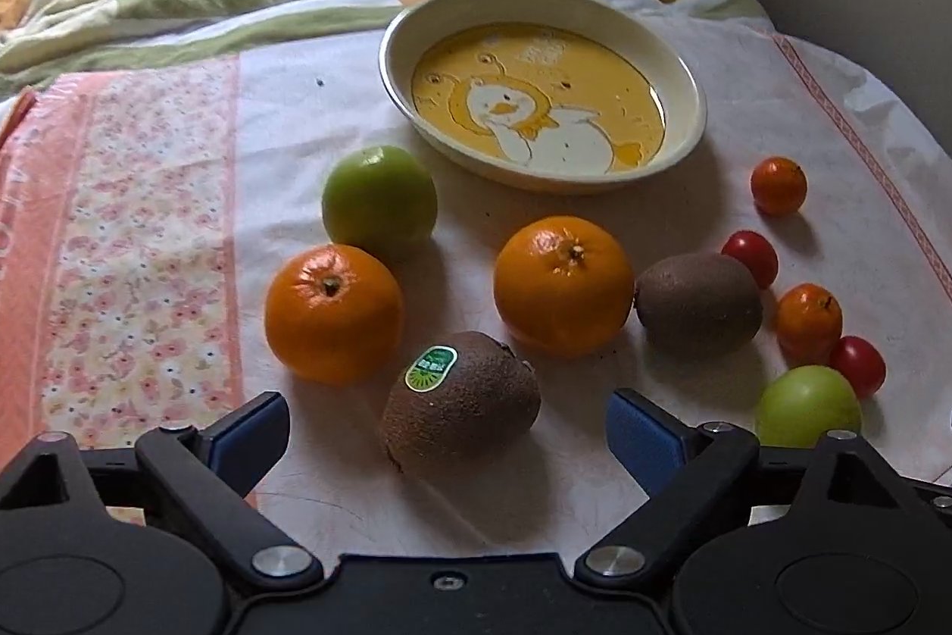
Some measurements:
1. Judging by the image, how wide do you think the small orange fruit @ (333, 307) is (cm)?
5.5
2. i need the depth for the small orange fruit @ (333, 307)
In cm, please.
20.9
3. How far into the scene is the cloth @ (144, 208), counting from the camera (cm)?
28.1
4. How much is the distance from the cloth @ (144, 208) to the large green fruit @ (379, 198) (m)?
0.146
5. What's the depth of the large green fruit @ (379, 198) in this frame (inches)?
9.5
